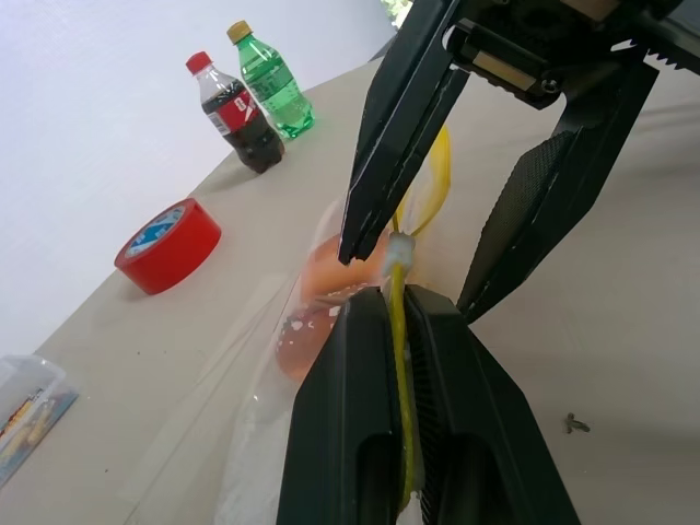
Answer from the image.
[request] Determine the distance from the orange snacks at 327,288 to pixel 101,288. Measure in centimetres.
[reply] roughly 46.3 centimetres
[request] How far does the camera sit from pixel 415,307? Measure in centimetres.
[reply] 8.3 centimetres or so.
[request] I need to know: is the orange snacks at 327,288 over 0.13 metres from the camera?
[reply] Yes.
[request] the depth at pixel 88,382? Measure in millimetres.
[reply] Maybe 393 millimetres.
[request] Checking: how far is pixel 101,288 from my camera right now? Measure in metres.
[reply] Close to 0.575 metres.
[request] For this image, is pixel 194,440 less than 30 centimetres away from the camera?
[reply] Yes.
